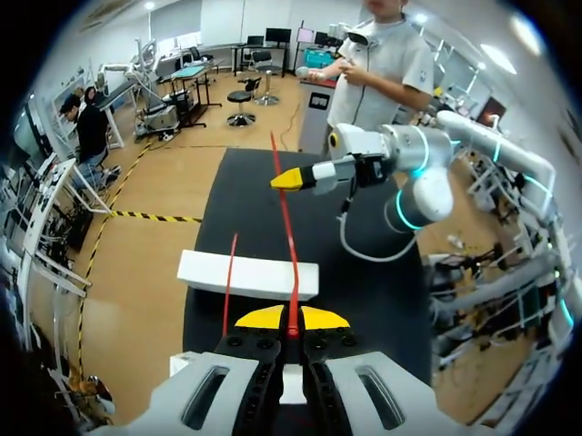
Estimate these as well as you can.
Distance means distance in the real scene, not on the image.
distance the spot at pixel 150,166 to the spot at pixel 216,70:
11.3 ft
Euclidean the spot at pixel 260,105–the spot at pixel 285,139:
3.2 ft
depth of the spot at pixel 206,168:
5.3 ft
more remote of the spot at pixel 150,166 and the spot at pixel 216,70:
The spot at pixel 216,70
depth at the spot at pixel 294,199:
1.9 ft
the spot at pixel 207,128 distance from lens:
6.4 ft
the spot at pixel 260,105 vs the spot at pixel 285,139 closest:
The spot at pixel 285,139
